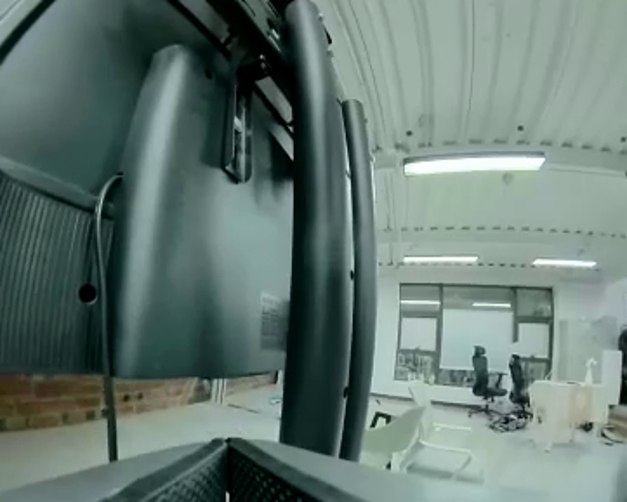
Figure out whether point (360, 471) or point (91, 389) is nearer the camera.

point (360, 471)

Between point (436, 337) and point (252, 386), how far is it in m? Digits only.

4.48

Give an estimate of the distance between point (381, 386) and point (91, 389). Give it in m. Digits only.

5.35

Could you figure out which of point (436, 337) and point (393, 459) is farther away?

point (436, 337)

